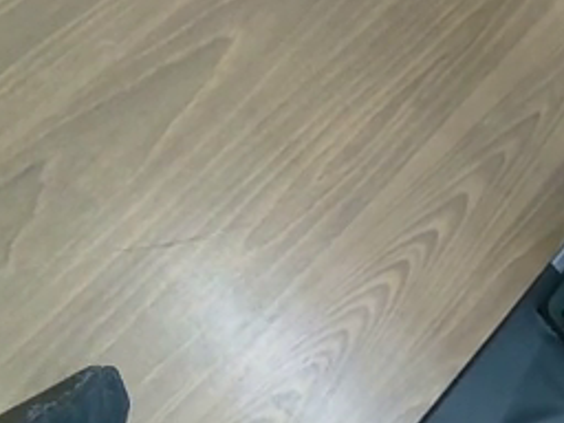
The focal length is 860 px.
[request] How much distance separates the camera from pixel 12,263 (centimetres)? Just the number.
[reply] 44.3
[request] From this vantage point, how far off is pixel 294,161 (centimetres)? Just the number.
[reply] 51.4
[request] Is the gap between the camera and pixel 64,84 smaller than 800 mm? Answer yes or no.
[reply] Yes.
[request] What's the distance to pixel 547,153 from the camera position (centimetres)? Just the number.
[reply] 58.6
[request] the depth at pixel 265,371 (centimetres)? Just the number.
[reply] 47.6
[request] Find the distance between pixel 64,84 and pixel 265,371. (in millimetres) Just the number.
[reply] 188
